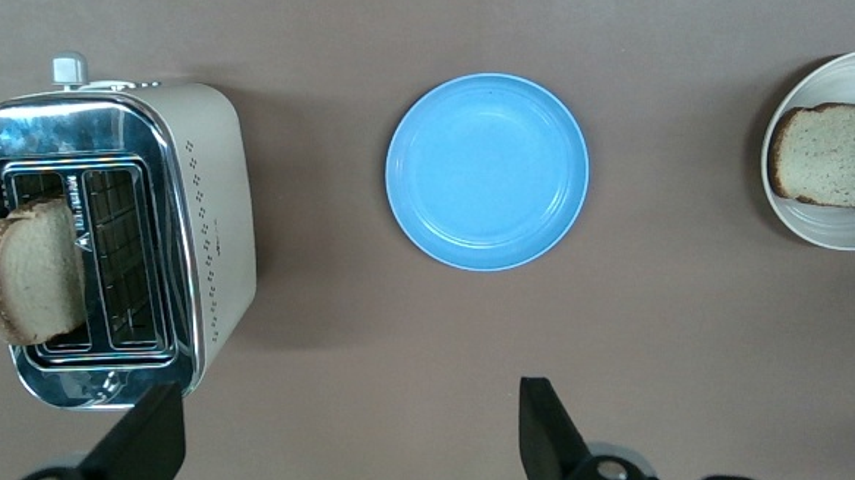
Prompt: How far is the blue plate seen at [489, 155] displaced vertically from the end effector's aim, in the end effector frame? Round it. Spell it out.
Response: Up five centimetres.

Prompt: distance from fingertips to the slice seen at [27, 256]? Round it. Spell it out.
Response: Thirty-three centimetres.

Prompt: Does the TCP fall short of the toaster after 56 centimetres along its heading? Write 1 for yes and 0 for no.
Response: 0

Prompt: depth from camera for the blue plate
Round it. Spell it out.
Response: Fifty-seven centimetres.

Prompt: In which direction and by how much should the end effector translate sideways to align with the toaster? Round it. Spell it out.
Response: Left sixteen centimetres.

